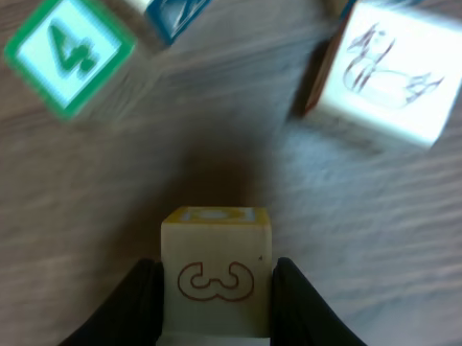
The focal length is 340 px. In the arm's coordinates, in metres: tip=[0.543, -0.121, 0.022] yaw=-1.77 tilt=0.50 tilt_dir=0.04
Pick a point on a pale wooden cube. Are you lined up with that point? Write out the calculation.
Pale wooden cube: pixel (215, 237)
Where the gripper would land: (202, 278)
Gap right in the picture ≈ 0.004 m
Gap up in the picture ≈ 0.014 m
Picture right, in the arm's axes = (cos(yaw), sin(yaw)) = (cos(-1.77), sin(-1.77)) = (-0.198, -0.980)
Picture up, in the arm's axes = (-sin(yaw), cos(yaw)) = (0.980, -0.198)
Move = gap right · picture right + gap up · picture up = 0.004 · (-0.198, -0.980) + 0.014 · (0.980, -0.198) = (0.013, -0.007) m
Target = tip + move = (0.543, -0.121) + (0.013, -0.007) = (0.556, -0.128) m
Length of the move = √(0.013² + (-0.007)²) = 0.015 m
Lined up (within 0.02 m)? 0.015 < 0.02, so yes
